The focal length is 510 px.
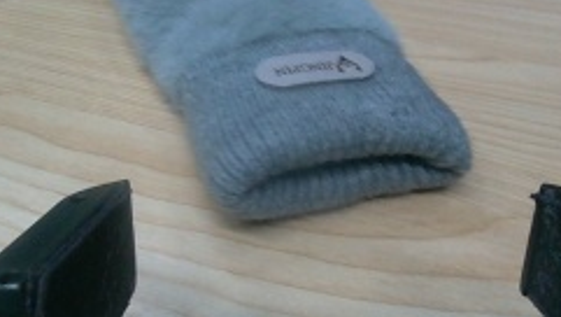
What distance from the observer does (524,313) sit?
0.137 m

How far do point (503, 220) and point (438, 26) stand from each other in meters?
0.122

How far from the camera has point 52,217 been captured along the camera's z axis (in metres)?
0.079

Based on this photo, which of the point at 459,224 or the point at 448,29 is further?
the point at 448,29

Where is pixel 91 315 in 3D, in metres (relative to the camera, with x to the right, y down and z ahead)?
(-0.029, 0.024, 0.076)

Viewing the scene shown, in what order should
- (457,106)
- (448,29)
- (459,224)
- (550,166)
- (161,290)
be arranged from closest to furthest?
1. (161,290)
2. (459,224)
3. (550,166)
4. (457,106)
5. (448,29)

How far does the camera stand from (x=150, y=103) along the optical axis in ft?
0.643

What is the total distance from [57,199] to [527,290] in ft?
0.441

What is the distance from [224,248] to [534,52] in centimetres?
17.7

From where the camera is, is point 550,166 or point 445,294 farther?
point 550,166

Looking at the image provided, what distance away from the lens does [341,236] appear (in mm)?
153

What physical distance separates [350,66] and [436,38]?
101 millimetres

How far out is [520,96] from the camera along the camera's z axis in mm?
211

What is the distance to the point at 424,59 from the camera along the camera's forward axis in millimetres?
228

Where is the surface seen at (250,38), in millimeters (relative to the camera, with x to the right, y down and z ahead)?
(-10, -40, 174)

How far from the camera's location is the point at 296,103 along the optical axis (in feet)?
0.479

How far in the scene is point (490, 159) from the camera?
182 mm

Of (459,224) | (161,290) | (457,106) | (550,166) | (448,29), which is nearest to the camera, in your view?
(161,290)

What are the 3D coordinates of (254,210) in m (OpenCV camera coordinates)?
(-0.007, 0.015, 0.144)

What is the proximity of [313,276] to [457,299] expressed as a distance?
1.61 inches

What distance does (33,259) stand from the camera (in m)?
0.066

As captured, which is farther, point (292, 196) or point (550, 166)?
point (550, 166)
